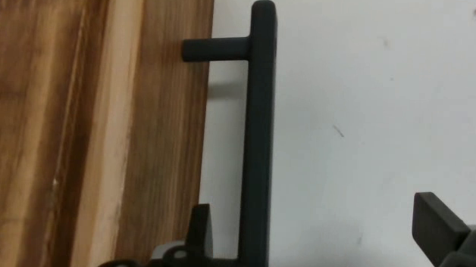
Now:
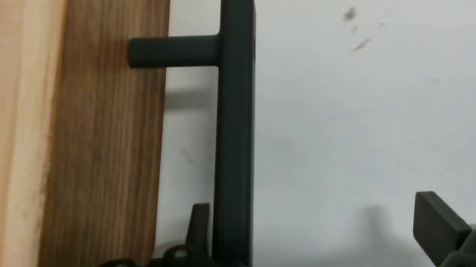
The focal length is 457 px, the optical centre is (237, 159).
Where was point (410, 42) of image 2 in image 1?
out of view
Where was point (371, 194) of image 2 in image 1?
out of view
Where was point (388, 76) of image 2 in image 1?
out of view
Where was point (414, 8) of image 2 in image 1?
out of view
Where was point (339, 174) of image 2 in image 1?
out of view
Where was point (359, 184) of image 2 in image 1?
out of view
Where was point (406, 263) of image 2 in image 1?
out of view
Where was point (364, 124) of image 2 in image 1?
out of view
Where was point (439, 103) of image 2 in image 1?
out of view
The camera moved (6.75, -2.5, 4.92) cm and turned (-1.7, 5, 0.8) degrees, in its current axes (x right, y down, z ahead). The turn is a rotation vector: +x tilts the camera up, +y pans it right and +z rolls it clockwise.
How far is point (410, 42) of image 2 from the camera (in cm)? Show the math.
Match in image 1: out of view, so can't triangulate
Estimated depth: about 24.5 cm
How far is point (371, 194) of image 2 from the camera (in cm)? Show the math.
Match in image 1: out of view, so can't triangulate
Estimated depth: about 22.8 cm
